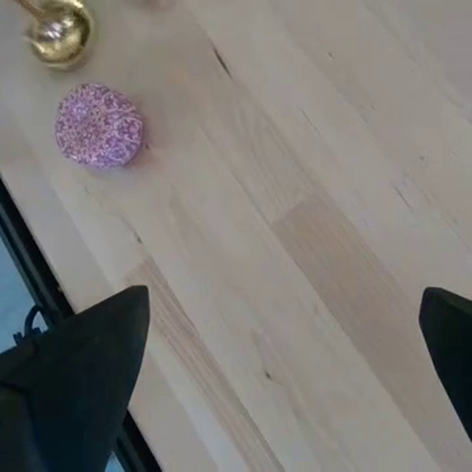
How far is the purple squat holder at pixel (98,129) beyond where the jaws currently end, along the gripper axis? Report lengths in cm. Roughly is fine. 22
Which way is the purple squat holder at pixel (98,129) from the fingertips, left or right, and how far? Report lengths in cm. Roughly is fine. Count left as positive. +12
